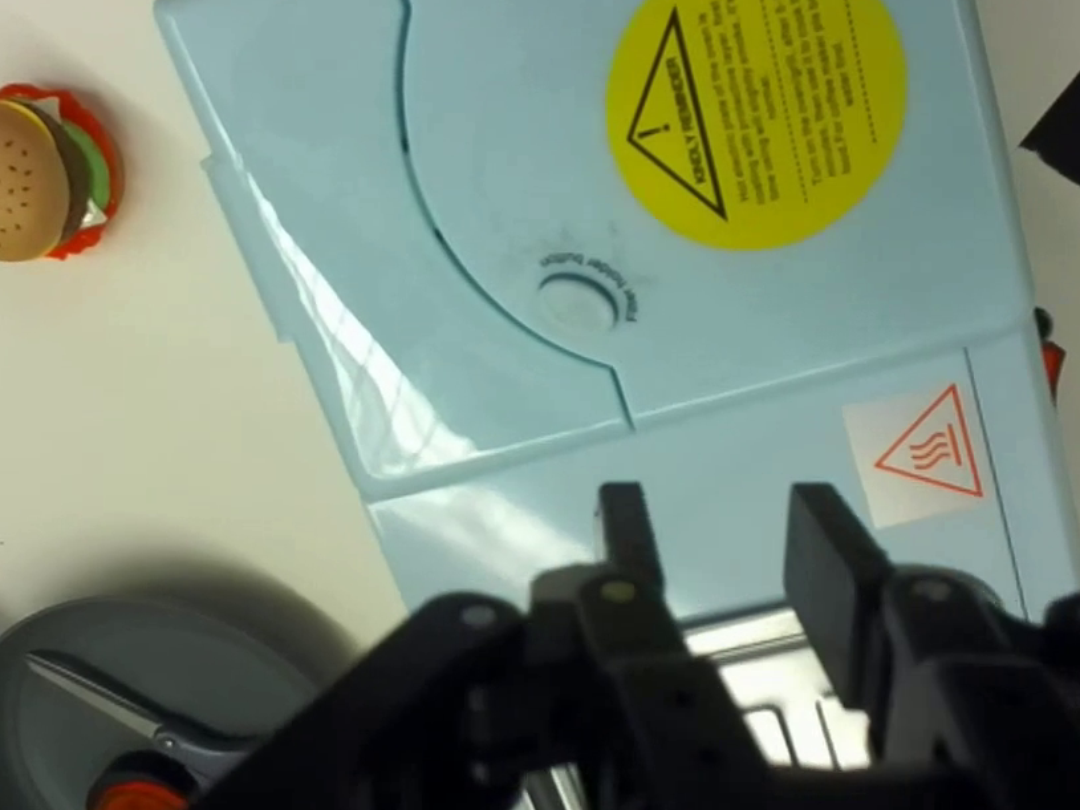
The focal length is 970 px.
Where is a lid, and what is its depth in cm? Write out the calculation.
Pixel: (515, 157)
Edges: (427, 211), (987, 80)
Size in pixels = sqrt((987 - 427)^2 + (211 - 80)^2) = 575 px
True size: about 12.8 cm
Distance = focal length * true size / size in pixels = 970 * 12.8 / 575 = 21.6 cm
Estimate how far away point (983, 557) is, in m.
0.253
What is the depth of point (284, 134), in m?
0.233
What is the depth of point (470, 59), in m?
0.222
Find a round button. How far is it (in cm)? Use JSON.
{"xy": [580, 302], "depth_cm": 23.7}
